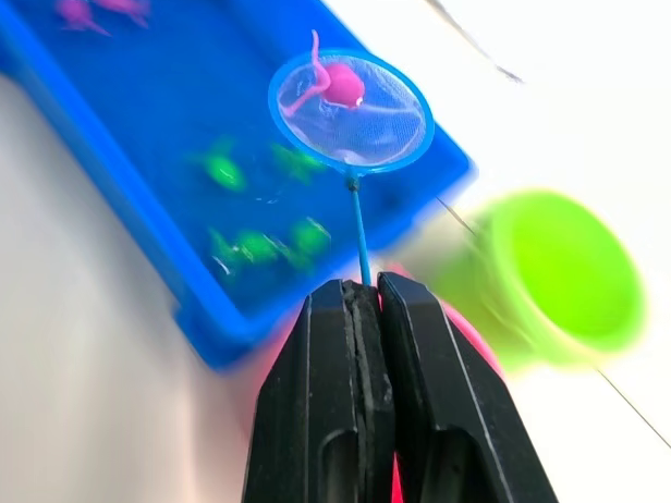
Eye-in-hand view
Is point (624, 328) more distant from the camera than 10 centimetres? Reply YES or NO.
YES.

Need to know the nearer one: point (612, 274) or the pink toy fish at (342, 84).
pink toy fish at (342, 84)

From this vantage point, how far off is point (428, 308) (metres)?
0.072

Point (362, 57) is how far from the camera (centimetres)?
20.0

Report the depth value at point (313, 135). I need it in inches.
7.0

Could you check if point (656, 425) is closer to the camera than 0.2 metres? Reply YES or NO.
NO.

